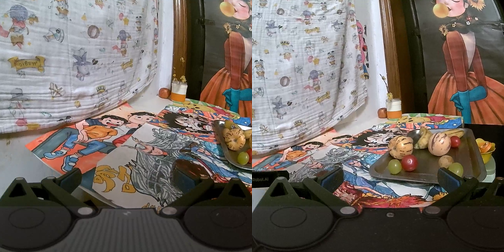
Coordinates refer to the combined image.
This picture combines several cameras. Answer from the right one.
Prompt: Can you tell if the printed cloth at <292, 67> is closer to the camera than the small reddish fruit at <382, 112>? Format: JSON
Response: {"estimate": true}

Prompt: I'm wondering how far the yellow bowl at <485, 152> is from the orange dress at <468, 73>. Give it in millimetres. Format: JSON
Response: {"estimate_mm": 495}

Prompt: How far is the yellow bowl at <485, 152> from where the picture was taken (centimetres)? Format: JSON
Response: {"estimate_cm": 58.3}

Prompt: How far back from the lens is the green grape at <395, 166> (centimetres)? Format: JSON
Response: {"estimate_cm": 24.5}

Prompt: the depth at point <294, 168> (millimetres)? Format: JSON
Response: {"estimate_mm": 293}

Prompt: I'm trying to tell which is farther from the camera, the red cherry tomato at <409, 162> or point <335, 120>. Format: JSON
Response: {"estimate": "point <335, 120>"}

